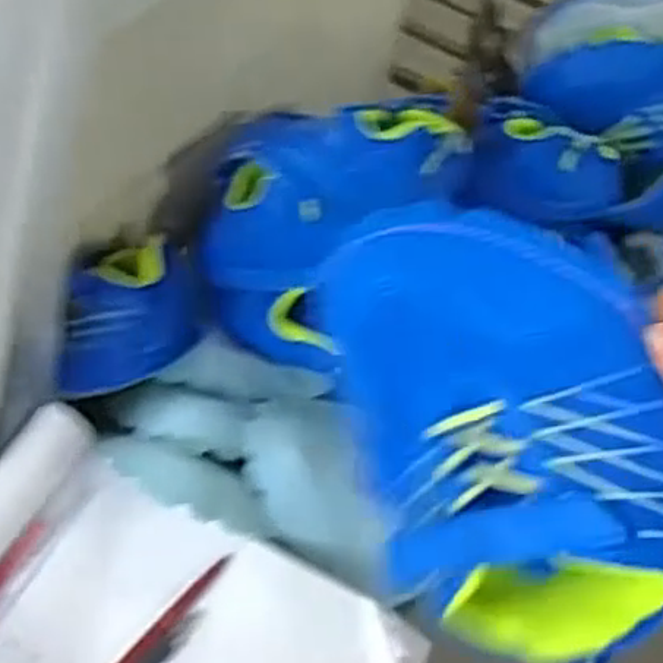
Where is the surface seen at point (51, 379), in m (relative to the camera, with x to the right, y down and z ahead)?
(-0.168, 0.029, 0.581)

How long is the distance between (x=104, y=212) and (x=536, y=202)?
12.77 inches

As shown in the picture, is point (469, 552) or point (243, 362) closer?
point (469, 552)

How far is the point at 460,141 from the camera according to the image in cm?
63.7

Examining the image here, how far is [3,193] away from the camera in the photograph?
0.490 metres

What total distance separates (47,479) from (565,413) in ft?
1.133

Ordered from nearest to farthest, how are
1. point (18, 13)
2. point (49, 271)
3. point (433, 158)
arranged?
1. point (18, 13)
2. point (49, 271)
3. point (433, 158)

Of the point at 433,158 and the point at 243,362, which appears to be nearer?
the point at 433,158

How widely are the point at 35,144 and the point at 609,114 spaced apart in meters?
0.524

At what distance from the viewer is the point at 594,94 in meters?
0.837

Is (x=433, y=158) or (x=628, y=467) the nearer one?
(x=628, y=467)

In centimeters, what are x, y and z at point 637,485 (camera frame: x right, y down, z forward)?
(10.7, 5.4, 34.1)

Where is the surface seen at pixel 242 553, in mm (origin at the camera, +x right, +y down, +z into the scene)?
(-54, 134, 576)

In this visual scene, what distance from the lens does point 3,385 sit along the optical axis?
541mm

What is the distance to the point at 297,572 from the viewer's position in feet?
1.877

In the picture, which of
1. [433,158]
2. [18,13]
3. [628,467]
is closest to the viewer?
[628,467]

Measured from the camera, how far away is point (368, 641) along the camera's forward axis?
55.1 cm

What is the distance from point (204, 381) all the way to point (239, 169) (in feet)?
0.479

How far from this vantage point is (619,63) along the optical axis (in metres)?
0.839

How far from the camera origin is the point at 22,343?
0.545 m

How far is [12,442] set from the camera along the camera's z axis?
566mm

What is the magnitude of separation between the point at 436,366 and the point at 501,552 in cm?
7.8

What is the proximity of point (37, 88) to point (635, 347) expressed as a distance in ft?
1.010
